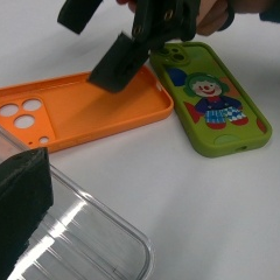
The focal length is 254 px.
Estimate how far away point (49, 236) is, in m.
0.161
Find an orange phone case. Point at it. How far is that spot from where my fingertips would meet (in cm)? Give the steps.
Where the fingertips would meet: pixel (173, 156), depth ≈ 11.4 cm
Orange phone case: pixel (81, 111), depth ≈ 22.8 cm
Ahead = object depth − fingertip depth = 22.8 − 11.4 = 11.4 cm
Right of the fingertips ≈ -7.3 cm
Down from the fingertips ≈ -3.3 cm
Straight-line distance = √(ahead² + right² + down²) = √(11.4² + (-7.3)² + (-3.3)²) = 13.9 cm
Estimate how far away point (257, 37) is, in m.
0.352
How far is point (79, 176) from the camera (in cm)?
19.0
